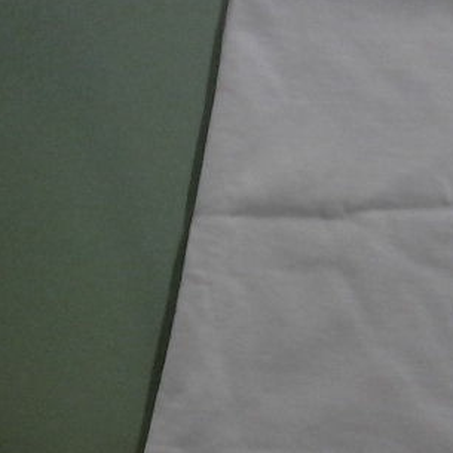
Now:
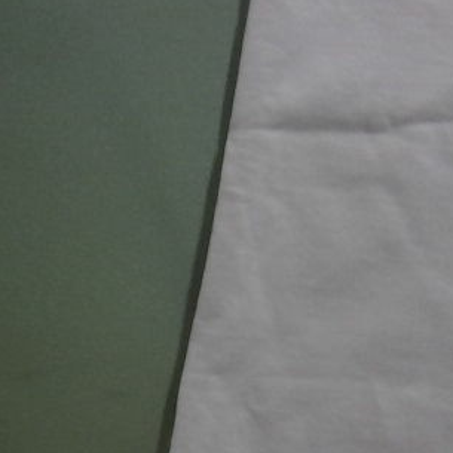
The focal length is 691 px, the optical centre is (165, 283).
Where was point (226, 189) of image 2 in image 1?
[189, 271]
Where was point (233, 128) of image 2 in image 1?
[197, 214]
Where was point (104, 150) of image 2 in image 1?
[78, 234]
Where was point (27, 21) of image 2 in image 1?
[8, 113]
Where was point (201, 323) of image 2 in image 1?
[165, 396]
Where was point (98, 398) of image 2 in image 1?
out of view
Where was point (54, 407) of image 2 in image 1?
out of view
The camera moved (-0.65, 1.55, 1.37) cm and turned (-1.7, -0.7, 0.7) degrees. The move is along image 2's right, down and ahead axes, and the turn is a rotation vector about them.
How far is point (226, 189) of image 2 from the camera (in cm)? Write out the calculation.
In image 1: (189, 271)
Lens distortion: small
Without the rotation = (189, 271) rotated by (1.7, 0.7, -0.7) degrees = (197, 250)
Disparity in y = 250 - 189 = 61 px
Pixels from centre = 250 - 283 = -33 px
Depth = (focal length · move down - pixels from centre · move ahead) / disparity = (691 · 1.55 - (-33) · 1.37) / 61 = (1071.05 - (-45.21)) / 61 = 1116.26 / 61 = 18.3 cm
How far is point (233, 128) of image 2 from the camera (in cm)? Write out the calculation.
In image 1: (197, 214)
Lens distortion: small
Without the rotation = (197, 214) rotated by (1.7, 0.7, -0.7) degrees = (205, 193)
Disparity in y = 193 - 128 = 65 px
Pixels from centre = 193 - 283 = -90 px
Depth = (focal length · move down - pixels from centre · move ahead) / disparity = (691 · 1.55 - (-90) · 1.37) / 65 = (1071.05 - (-123.3)) / 65 = 1194.35 / 65 = 18.4 cm
